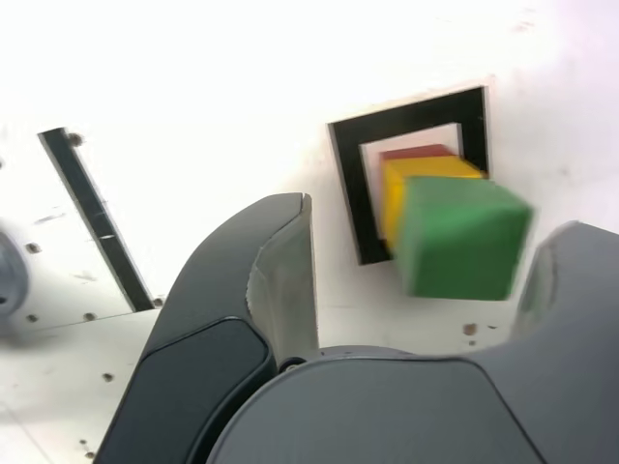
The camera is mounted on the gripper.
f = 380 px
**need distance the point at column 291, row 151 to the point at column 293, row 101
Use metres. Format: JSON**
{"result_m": 0.031}

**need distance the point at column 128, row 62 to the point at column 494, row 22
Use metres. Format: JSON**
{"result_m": 0.219}

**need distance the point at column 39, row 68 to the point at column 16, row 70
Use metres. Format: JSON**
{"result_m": 0.015}

